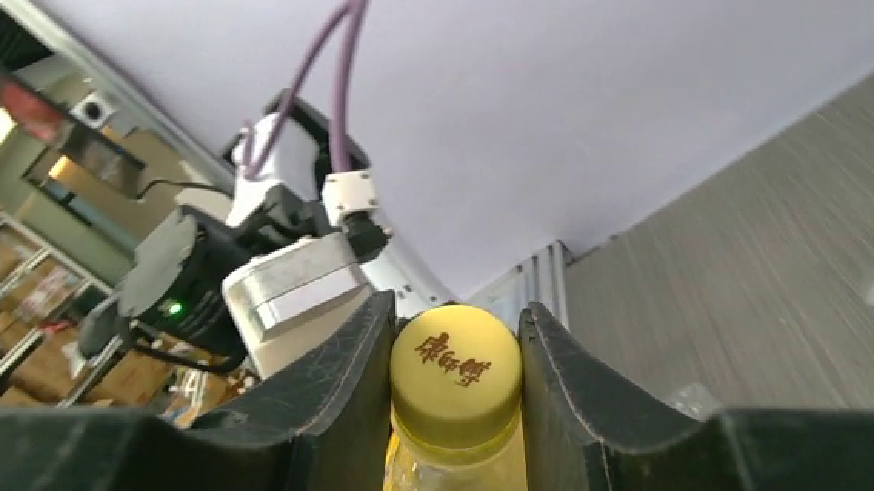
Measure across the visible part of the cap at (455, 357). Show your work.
True span ≈ 3.1 cm
Opposite edges: (455, 305), (455, 451)
Span in the image = 451 - 305 = 146 px
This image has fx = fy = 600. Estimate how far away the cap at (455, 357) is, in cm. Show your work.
Distance = focal length · true span / span in the image = 600 · 3.1 / 146 = 12.7 cm
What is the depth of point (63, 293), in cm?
344.4
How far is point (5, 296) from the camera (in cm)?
325.4
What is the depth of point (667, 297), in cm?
64.9
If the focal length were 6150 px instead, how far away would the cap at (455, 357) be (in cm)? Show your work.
Distance = focal length · true span / span in the image = 6150 · 3.1 / 146 = 130.6 cm
